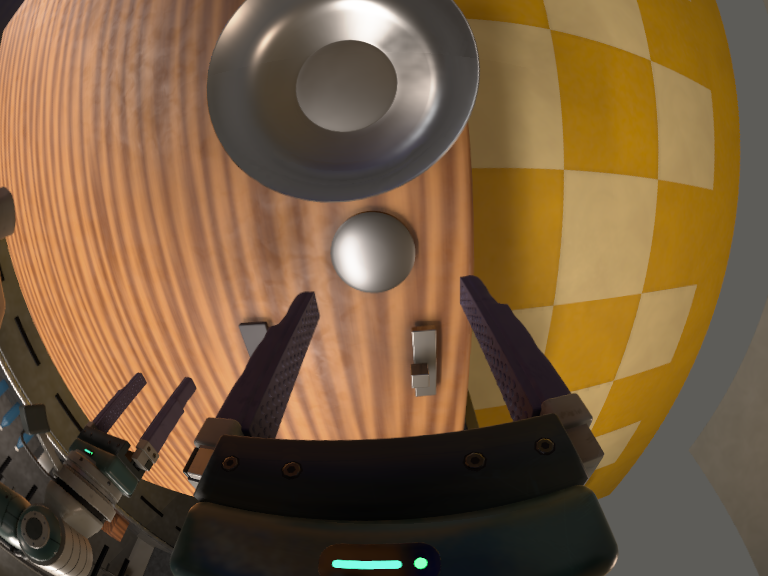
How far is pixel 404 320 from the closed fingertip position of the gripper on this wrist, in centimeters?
27.5

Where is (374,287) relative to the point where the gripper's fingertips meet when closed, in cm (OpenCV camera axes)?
(-1.5, -0.6, 23.3)

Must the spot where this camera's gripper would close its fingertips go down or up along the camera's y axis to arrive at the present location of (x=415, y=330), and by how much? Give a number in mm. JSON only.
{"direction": "down", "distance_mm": 55}

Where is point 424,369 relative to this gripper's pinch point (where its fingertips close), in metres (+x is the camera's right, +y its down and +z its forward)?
(0.056, 0.112, 0.251)

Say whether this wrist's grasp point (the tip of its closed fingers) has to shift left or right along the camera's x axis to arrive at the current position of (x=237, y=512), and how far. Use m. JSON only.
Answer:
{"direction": "left", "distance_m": 0.030}

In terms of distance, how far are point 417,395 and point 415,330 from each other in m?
0.126

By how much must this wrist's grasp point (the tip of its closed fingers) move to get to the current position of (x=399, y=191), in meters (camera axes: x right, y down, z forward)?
(0.017, -0.126, 0.196)

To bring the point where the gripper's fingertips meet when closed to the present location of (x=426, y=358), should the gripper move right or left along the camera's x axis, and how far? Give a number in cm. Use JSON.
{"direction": "right", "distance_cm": 6.1}

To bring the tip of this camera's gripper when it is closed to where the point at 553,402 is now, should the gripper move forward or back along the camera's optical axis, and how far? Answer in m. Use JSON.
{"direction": "back", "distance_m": 0.099}

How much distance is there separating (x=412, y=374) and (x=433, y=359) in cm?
4.6

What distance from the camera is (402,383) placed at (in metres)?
0.488

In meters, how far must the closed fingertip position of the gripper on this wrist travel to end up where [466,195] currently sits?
0.254

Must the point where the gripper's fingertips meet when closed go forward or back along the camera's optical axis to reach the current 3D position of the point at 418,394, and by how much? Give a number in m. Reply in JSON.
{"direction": "forward", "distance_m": 0.301}

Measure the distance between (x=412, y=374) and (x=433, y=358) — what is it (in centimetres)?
4.6

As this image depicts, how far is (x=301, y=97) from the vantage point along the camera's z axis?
1.012 feet

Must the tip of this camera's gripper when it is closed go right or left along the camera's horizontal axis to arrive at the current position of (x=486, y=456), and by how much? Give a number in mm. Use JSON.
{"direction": "right", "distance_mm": 18}

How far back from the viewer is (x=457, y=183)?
357 millimetres

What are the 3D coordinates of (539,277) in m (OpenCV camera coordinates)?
(0.776, -0.052, 1.364)

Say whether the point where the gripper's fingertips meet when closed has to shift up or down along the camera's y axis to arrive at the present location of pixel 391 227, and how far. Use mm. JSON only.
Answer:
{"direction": "up", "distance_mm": 80}

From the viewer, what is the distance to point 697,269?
4.269 ft
